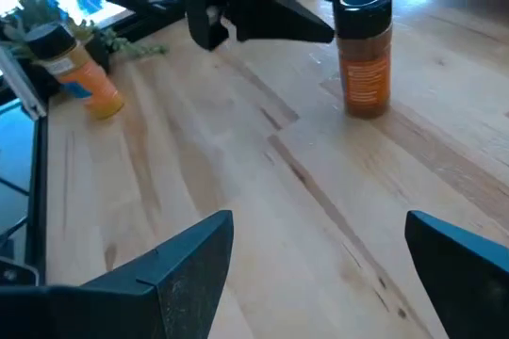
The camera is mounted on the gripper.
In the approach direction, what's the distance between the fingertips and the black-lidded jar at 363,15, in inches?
Approx. 5.8 in.

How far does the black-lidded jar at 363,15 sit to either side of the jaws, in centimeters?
Should be 4.0 cm right.

